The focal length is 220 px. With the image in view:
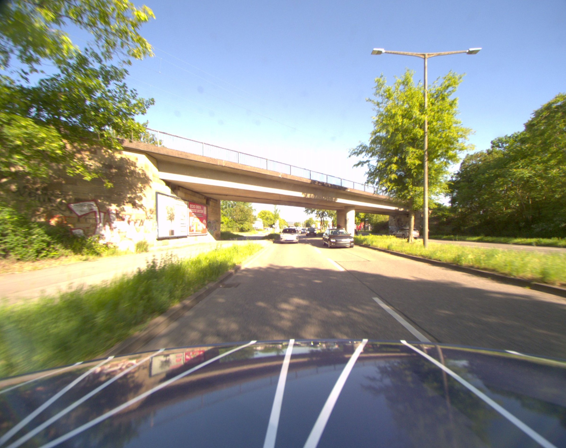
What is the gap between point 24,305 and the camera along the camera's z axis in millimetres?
4588

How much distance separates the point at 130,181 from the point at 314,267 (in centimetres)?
1054

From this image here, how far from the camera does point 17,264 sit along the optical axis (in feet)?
24.5

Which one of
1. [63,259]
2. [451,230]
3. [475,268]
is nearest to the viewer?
[475,268]

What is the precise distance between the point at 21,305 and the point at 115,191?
8.22 meters

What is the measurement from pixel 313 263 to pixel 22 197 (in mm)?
12617

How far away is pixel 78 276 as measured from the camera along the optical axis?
23.2ft

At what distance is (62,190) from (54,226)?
163cm

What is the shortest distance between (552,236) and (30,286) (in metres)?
37.6

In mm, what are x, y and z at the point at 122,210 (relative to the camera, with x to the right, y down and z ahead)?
(-8241, -664, 11566)

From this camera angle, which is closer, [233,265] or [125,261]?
[233,265]

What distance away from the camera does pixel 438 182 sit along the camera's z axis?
14.0 meters

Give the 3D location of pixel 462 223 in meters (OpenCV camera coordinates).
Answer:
(28.37, -0.10, 32.94)

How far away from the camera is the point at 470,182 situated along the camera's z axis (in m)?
31.3

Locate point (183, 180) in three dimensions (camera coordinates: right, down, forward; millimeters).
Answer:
(-6370, -2754, 14391)

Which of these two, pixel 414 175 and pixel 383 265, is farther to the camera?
pixel 414 175

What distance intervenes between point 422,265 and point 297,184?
13.7 metres

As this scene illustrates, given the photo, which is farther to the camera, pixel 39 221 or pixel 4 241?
pixel 39 221

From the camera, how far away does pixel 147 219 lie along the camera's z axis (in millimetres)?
12426

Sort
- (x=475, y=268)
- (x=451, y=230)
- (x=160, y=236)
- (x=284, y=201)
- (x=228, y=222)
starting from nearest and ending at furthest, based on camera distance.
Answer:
(x=475, y=268) < (x=160, y=236) < (x=284, y=201) < (x=451, y=230) < (x=228, y=222)

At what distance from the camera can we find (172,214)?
14630 mm

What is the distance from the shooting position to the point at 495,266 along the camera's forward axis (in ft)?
21.8

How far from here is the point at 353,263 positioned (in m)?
10.1
